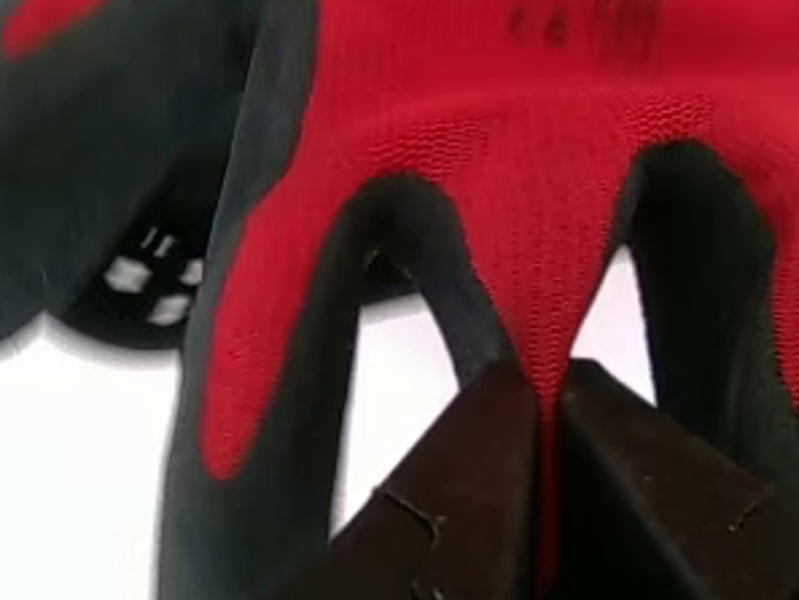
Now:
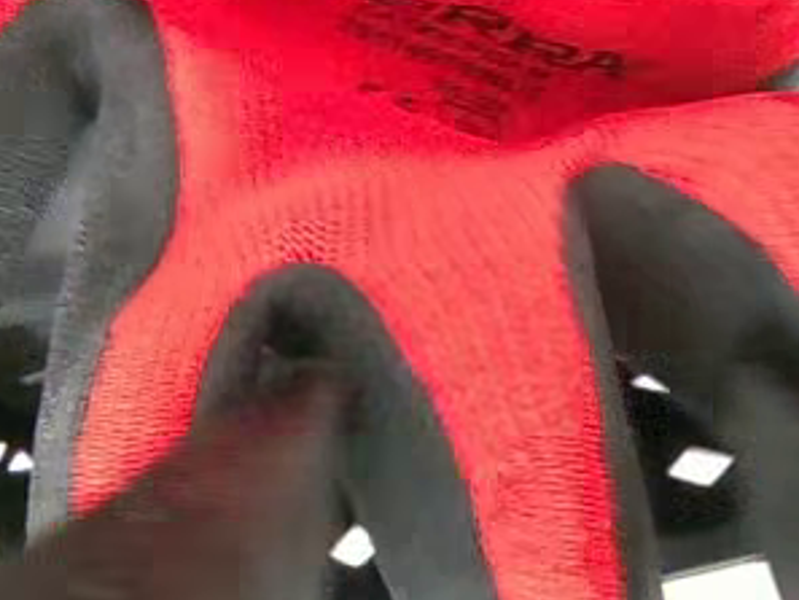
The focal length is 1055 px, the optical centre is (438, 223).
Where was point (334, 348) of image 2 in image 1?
moved
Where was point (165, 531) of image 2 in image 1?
on the gripper
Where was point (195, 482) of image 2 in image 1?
on the gripper
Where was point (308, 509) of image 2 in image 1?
on the gripper
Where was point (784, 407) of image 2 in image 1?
on the gripper
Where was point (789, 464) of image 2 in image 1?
on the gripper
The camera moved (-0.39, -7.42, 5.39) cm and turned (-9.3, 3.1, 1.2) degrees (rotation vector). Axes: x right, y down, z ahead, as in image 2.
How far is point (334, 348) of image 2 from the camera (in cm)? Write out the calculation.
Match in image 1: it moved, so can't triangulate
Depth by eye ≈ 9.5 cm
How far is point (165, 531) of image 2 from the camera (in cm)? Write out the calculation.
Match in image 1: it moves with the camera, so can't triangulate
Depth by eye ≈ 6.7 cm
